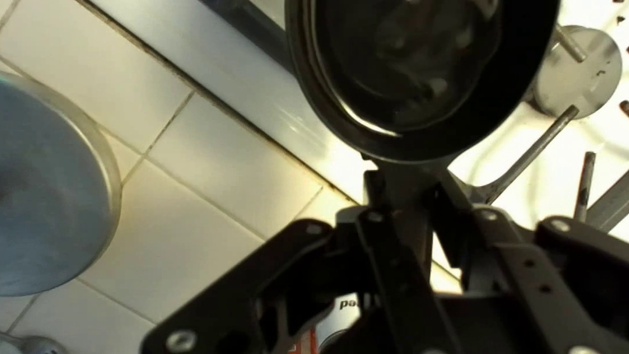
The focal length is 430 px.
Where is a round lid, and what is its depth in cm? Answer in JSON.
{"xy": [32, 185], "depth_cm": 26.7}
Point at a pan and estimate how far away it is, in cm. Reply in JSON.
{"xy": [417, 39], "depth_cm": 16.3}
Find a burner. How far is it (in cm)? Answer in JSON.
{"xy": [579, 70], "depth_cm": 30.7}
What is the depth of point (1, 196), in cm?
26.7
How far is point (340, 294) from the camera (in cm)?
12.4
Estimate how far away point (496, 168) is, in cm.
34.1
